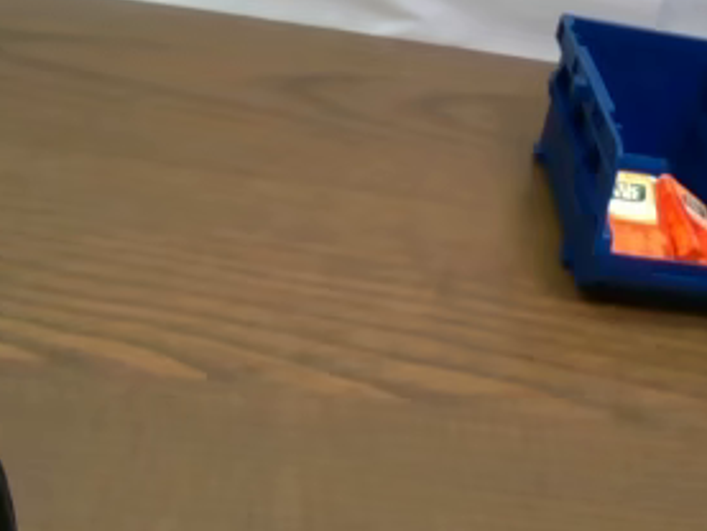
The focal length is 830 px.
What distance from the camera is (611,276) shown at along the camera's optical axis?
0.368m

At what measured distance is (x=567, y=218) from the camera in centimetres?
40.3

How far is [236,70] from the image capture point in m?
0.523

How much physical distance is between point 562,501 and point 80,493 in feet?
0.539

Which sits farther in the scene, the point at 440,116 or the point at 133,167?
the point at 440,116

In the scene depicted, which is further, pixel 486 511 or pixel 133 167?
pixel 133 167

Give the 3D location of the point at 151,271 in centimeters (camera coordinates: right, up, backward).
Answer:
(-8.7, -0.2, -36.5)

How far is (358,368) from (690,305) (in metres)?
0.172

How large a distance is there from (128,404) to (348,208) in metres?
0.160

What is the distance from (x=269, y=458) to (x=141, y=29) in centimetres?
35.9

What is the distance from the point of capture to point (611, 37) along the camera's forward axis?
0.457m

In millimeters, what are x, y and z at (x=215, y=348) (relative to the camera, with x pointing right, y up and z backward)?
(-54, -32, -334)

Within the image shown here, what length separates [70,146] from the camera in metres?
0.430

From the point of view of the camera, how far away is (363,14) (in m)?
0.584

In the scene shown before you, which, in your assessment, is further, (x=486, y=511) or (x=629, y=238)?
(x=629, y=238)

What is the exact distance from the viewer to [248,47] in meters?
0.554

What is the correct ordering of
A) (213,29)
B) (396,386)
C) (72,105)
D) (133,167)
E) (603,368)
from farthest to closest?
(213,29) > (72,105) > (133,167) > (603,368) > (396,386)

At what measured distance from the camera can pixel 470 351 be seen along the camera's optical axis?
13.82 inches

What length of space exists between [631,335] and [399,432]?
127 millimetres

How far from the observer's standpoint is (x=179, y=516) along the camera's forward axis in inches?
10.83

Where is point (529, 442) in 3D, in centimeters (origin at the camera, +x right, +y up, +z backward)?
(6.7, -6.7, -31.7)

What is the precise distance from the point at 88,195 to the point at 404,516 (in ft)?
0.720

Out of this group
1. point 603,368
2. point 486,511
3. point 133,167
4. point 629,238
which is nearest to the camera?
point 486,511
